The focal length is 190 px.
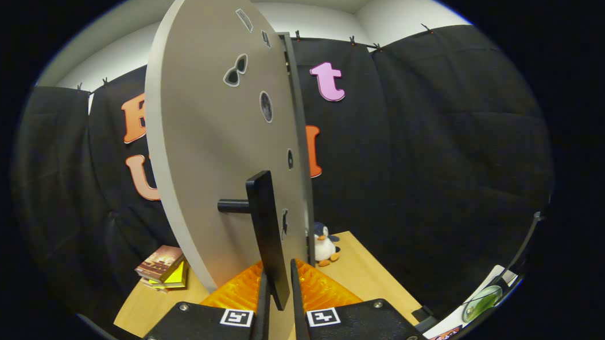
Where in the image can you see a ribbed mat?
(231, 293)

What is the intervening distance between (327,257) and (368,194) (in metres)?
0.472

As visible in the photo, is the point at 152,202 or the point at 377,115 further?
the point at 377,115

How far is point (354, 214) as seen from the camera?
3.203 feet

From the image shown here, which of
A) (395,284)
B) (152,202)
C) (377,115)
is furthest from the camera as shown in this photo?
(377,115)

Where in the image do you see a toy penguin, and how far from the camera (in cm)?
(325, 245), 68.5 cm

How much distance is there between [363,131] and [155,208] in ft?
3.764

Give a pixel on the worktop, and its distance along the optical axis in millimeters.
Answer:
[364, 276], 580 millimeters

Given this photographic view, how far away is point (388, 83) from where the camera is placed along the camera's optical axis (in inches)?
38.42

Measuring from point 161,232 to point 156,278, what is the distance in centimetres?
33.0

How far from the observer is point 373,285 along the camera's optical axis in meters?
0.527

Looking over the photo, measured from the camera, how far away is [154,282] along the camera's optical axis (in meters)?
0.431

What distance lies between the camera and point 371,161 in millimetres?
971

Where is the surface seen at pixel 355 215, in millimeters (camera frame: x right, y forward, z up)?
(296, 979, -279)

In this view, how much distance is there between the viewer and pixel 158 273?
1.494 feet

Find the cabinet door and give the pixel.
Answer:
[208,141]

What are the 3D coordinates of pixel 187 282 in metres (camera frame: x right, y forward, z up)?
(-0.477, 0.548, -0.546)

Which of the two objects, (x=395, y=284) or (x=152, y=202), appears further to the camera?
(x=152, y=202)

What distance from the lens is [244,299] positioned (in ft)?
0.246

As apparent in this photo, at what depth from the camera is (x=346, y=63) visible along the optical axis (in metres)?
0.896

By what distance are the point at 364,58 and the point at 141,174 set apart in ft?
4.726
